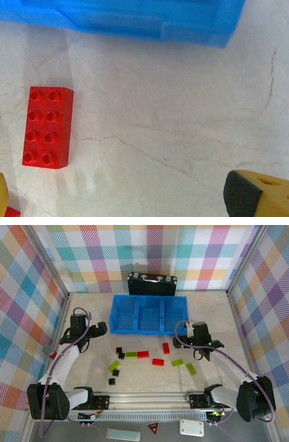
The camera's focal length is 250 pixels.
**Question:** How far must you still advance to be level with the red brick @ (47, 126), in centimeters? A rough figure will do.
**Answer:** 9

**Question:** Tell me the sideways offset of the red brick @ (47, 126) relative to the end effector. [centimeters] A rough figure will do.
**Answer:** left 5

